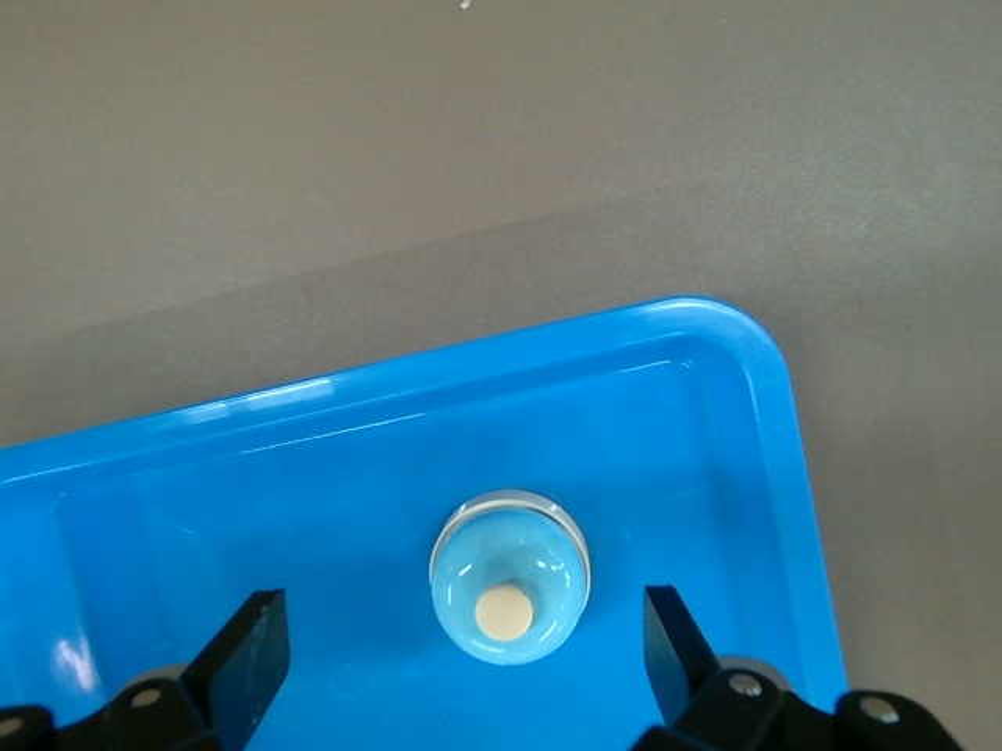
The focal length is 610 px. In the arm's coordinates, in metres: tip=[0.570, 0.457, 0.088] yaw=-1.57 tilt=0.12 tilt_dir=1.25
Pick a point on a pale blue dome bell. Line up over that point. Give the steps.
Pale blue dome bell: pixel (509, 571)
Going straight down, the gripper lands at: (493, 524)
Gap right in the picture ~ 0.007 m
Gap up in the picture ~ -0.015 m
Picture right, in the arm's axes = (cos(yaw), sin(yaw)) = (cos(-1.57), sin(-1.57)) = (0.001, -1.000)
Picture up, in the arm's axes = (-sin(yaw), cos(yaw)) = (1.000, 0.001)
Move = gap right * picture right + gap up * picture up = 0.007 * (0.001, -1.000) + (-0.015) * (1.000, 0.001) = (-0.015, -0.007) m
New position = tip + move = (0.570, 0.457) + (-0.015, -0.007) = (0.555, 0.450) m
Length of the move = sqrt((-0.015)**2 + (-0.007)**2) = 0.017 m
Already lined up (within 0.02 m)? 0.017 < 0.02, so yes
